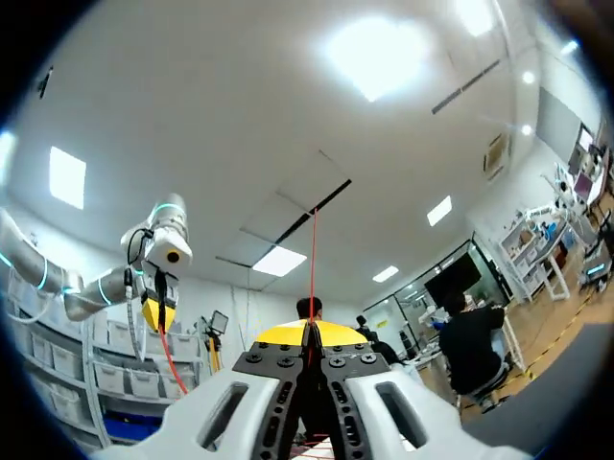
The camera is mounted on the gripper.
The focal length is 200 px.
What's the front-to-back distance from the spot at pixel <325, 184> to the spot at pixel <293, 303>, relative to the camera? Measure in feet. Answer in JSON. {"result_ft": 5.9}
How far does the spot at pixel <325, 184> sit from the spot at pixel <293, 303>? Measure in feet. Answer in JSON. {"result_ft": 8.7}
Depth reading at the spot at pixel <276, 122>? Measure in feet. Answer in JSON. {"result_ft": 4.6}
